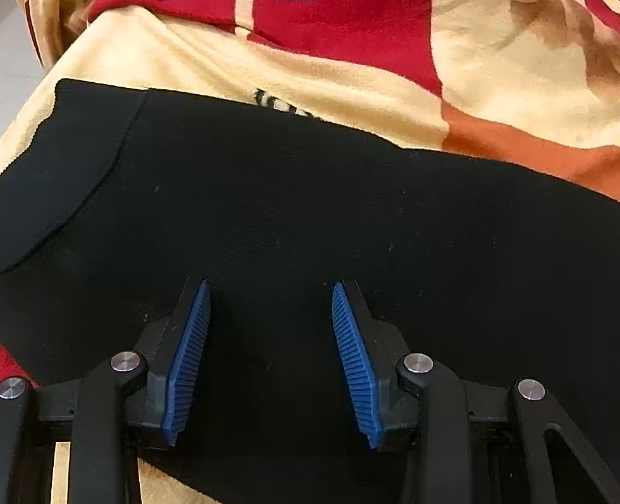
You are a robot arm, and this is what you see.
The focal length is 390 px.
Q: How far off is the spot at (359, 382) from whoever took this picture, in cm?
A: The spot at (359, 382) sits about 9.0cm away.
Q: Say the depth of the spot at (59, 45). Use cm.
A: Looks like 29.4cm.
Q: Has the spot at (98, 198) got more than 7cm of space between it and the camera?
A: Yep
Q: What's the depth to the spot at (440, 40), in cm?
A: It's about 22.5cm away.
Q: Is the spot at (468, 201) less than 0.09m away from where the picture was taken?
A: Nope
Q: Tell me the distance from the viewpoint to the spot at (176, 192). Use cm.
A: Close to 13.7cm.
